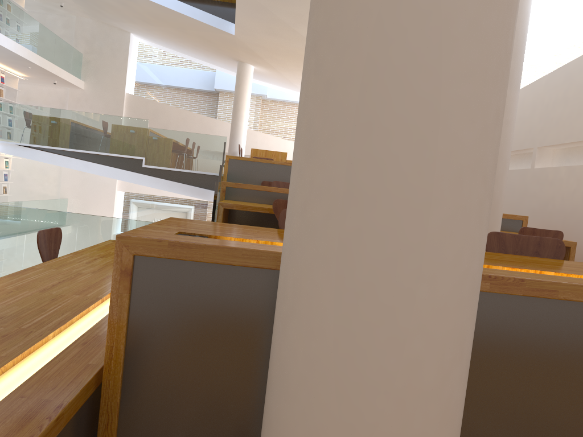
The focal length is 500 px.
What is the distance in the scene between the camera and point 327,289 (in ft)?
3.08

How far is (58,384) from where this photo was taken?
4.11ft

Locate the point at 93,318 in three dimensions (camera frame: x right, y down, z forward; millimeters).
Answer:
(-746, 379, 1904)

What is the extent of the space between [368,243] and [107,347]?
2.66 ft

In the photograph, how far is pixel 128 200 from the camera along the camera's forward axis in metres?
14.9

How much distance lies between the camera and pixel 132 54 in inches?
578

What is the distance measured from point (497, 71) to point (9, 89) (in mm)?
14620

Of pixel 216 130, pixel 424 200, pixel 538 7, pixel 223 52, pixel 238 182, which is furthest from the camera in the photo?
pixel 216 130

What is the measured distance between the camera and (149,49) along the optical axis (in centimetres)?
1470

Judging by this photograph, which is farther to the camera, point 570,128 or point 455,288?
point 570,128

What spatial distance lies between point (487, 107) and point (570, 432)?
1.04 metres

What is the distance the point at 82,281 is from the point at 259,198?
9.25 ft

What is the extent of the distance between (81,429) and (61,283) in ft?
3.79

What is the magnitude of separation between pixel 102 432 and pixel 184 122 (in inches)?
550

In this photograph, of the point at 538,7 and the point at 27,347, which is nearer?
the point at 27,347

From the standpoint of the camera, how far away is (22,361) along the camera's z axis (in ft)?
4.68

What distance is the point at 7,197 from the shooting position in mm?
13231

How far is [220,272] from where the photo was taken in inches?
53.0

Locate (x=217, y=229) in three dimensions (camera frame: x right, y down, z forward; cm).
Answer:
(-26, 4, 177)

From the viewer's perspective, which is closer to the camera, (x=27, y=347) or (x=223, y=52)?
(x=27, y=347)

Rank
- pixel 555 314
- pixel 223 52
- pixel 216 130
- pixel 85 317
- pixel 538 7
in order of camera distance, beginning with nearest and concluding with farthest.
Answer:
1. pixel 555 314
2. pixel 85 317
3. pixel 538 7
4. pixel 223 52
5. pixel 216 130

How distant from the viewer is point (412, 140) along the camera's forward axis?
886 mm

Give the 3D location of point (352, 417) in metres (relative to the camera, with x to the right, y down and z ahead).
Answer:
(0.11, 0.36, 0.92)
